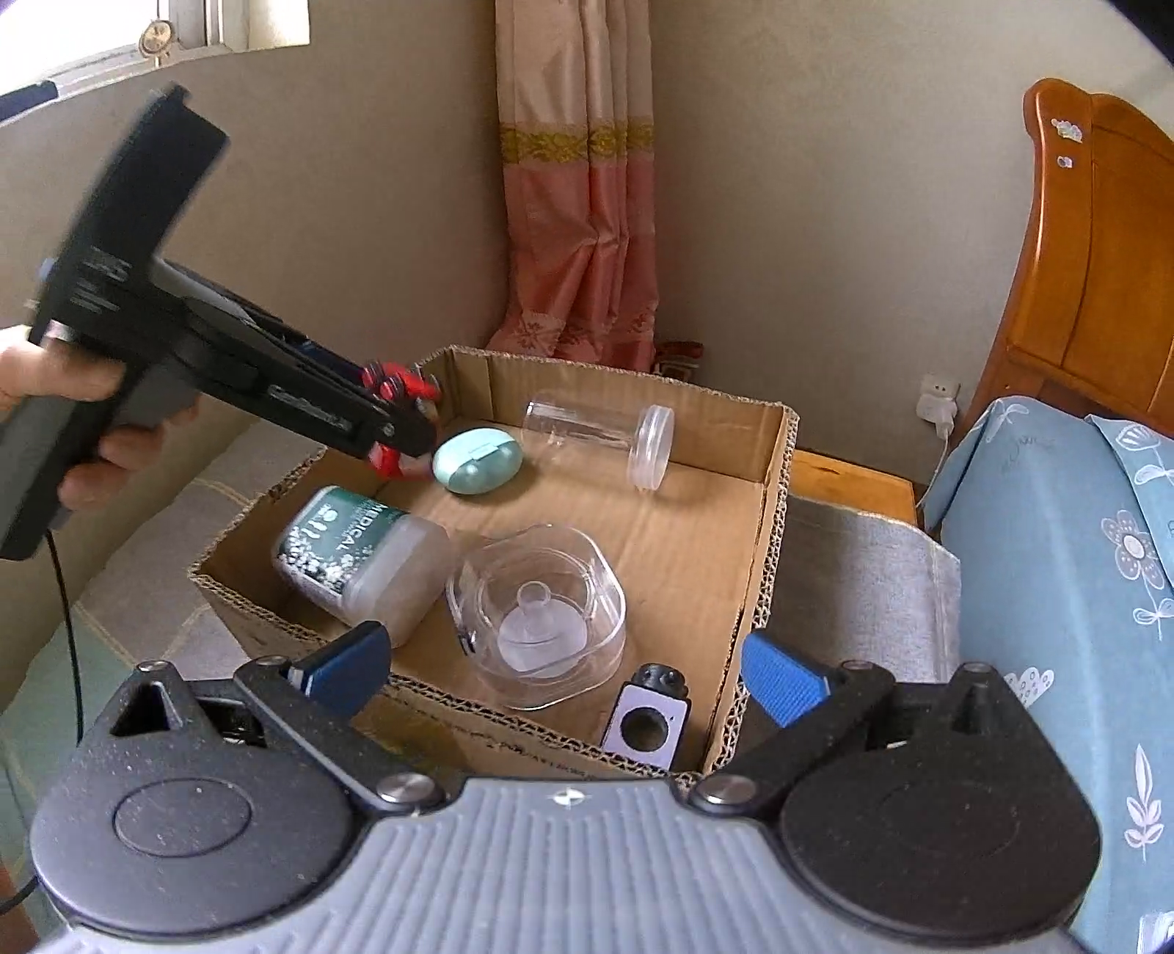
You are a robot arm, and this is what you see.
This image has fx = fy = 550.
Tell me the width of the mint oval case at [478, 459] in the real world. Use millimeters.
59
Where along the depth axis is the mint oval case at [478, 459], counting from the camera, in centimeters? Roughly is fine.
34
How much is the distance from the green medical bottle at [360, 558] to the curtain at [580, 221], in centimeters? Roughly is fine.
69
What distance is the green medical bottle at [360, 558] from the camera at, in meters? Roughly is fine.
0.25
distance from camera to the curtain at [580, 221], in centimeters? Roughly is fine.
75
